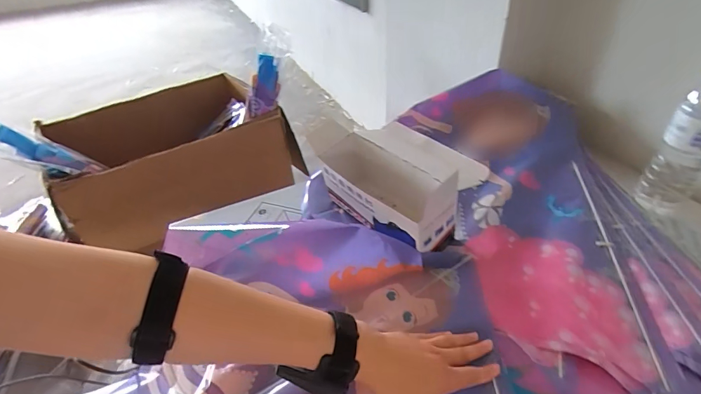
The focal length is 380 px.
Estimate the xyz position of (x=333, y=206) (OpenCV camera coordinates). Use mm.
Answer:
(-29, 16, 660)

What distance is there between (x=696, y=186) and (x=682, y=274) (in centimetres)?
16.5

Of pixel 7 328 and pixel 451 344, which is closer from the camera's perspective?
pixel 7 328

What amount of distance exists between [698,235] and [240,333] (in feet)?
2.078

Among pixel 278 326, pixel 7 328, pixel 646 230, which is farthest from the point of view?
pixel 646 230

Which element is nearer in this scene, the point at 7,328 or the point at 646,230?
the point at 7,328

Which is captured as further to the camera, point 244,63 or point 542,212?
point 244,63

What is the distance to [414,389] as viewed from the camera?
35.8 cm

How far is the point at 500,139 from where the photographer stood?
71.8 centimetres

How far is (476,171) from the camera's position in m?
0.554

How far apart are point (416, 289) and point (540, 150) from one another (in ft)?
1.110

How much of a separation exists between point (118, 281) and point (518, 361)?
16.22 inches

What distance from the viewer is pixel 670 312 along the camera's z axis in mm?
438

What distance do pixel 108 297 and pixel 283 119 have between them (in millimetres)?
962

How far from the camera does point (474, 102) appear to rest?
80.1 centimetres

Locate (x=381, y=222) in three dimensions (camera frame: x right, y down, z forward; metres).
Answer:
(0.045, 0.036, 0.548)

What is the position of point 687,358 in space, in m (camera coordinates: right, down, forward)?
(0.356, 0.171, 0.402)

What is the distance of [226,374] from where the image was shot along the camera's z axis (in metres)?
0.431

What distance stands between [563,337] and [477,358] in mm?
106

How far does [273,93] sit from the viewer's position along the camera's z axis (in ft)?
3.597

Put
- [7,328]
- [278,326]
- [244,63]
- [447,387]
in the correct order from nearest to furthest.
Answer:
[7,328] → [278,326] → [447,387] → [244,63]

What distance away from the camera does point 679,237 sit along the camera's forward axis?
55.3 centimetres

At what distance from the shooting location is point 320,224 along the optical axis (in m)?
0.543
